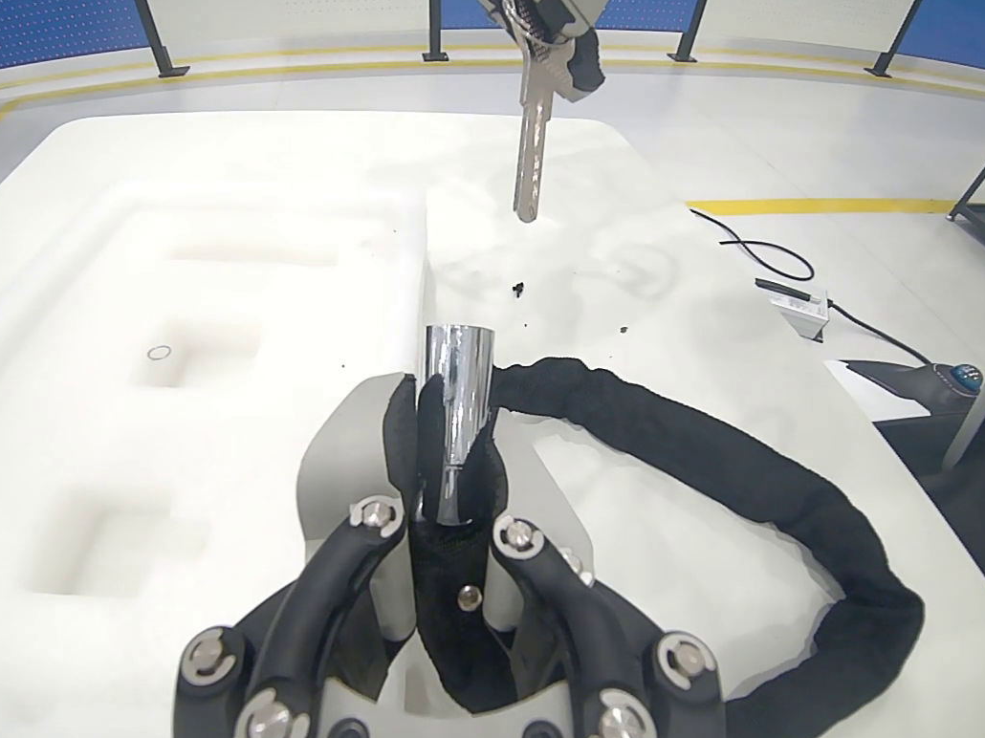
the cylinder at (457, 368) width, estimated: 0.7 inches
